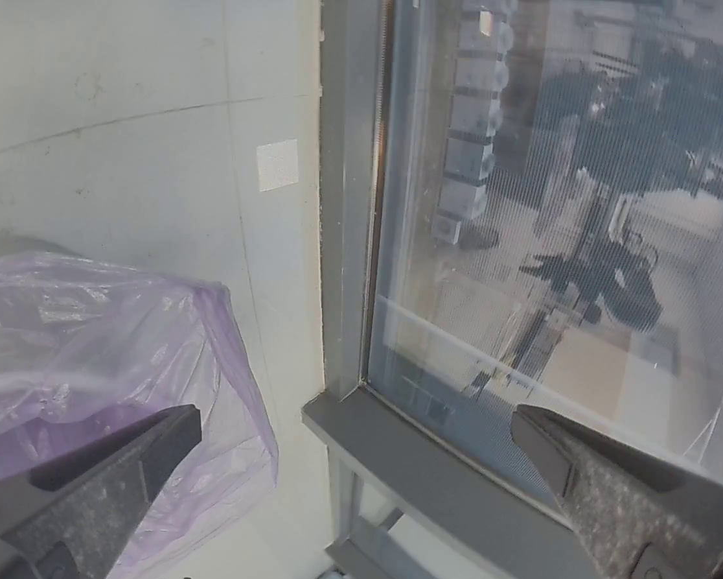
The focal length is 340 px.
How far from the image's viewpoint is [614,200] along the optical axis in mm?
345

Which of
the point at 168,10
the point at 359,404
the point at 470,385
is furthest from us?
the point at 359,404

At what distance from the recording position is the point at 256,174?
1.422 ft

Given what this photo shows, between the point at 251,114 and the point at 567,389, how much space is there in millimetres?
613

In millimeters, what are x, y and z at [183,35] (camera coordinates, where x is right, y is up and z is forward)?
(-188, 263, 267)

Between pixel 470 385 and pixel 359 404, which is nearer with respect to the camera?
pixel 470 385

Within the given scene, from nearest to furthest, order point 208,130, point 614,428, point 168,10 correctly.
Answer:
point 168,10 < point 208,130 < point 614,428

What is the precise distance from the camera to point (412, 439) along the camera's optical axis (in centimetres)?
73.6

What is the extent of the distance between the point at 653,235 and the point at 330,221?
477 millimetres

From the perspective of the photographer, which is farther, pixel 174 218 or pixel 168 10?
pixel 174 218

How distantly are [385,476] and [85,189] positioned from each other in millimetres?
703

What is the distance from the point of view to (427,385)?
0.710 meters

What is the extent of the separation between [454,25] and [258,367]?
0.659 meters

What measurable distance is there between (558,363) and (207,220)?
21.62 inches

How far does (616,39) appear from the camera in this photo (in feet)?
0.850

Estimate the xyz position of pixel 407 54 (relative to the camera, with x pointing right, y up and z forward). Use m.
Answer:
(0.074, 0.353, 0.437)

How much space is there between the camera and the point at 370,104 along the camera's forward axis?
474 millimetres

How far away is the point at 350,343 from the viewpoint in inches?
29.24

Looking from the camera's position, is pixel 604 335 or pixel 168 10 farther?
pixel 604 335

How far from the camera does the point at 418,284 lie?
0.619 metres

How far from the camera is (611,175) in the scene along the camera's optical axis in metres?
0.335

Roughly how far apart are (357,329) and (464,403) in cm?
27.1

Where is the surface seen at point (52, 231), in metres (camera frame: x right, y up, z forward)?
(-0.313, 0.051, 0.260)
